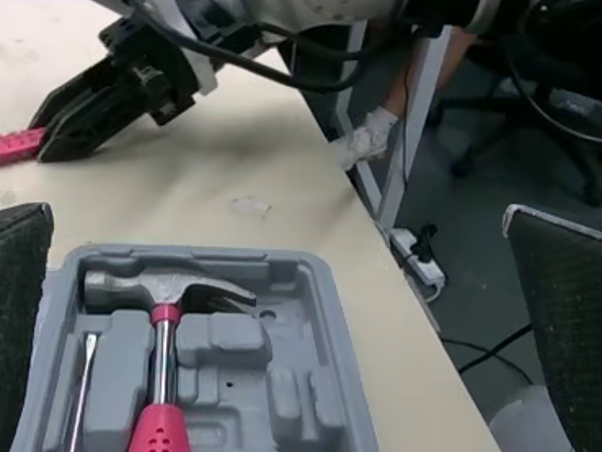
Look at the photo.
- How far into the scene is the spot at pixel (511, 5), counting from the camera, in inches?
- 14.5 in.
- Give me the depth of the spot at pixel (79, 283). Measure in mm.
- 263 mm.
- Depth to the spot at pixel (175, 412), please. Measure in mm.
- 217 mm.
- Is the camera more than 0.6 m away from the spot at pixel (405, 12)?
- Nope.
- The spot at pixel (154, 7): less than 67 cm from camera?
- Yep.
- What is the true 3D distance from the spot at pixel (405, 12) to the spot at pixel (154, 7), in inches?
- 5.6 in.
